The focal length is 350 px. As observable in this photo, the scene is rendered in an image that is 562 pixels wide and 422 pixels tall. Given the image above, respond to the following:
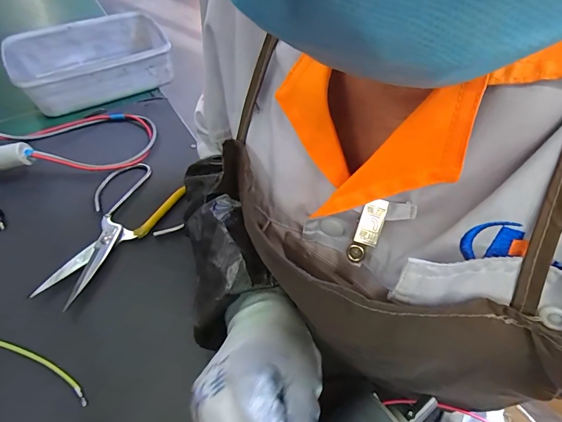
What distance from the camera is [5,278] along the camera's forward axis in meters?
0.488

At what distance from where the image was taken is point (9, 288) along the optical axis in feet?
1.625

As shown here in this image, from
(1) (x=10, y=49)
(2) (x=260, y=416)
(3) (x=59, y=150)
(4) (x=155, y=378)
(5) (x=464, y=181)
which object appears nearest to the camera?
(5) (x=464, y=181)

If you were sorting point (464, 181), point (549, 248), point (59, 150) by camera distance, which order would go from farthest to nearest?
point (59, 150)
point (464, 181)
point (549, 248)

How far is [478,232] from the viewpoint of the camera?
13.9 cm

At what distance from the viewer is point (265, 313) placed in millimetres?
240

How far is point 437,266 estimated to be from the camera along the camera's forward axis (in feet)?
0.448

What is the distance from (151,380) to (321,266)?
0.709 ft

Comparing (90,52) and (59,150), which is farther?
(90,52)

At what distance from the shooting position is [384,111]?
16.8cm

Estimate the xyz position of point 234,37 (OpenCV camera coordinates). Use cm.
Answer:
(-2.8, -10.9, 22.4)

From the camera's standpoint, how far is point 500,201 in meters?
0.131

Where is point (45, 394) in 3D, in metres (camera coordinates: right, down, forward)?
(-0.203, 0.160, 0.339)

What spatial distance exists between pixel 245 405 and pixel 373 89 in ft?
0.564

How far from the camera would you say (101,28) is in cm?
64.4

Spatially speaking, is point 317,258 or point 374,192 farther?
point 317,258

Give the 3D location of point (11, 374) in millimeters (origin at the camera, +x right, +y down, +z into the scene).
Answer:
(-237, 145, 348)

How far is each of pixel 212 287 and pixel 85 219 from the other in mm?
360

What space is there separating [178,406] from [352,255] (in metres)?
0.233

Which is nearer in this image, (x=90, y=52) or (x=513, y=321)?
(x=513, y=321)

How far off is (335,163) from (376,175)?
3.1 centimetres

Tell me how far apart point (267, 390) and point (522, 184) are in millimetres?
159

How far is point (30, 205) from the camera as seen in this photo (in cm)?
47.9
